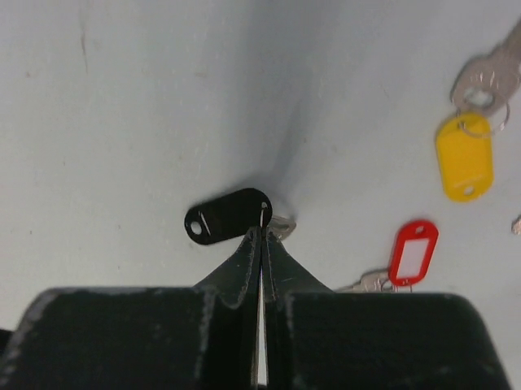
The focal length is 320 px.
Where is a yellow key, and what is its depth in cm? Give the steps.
Position in the image: (464, 154)
Endpoints: (438, 159), (492, 154)
Size in the image = sqrt((492 - 438)^2 + (159 - 154)^2) = 54 px
Real size: about 2.4 cm
Distance from the camera = focal length * real size / size in the image = 320 * 2.4 / 54 = 14.2 cm
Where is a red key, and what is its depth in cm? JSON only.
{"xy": [417, 239], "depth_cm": 17.2}
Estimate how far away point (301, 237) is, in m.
0.176
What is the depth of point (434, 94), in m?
0.131
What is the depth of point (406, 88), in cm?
12.9
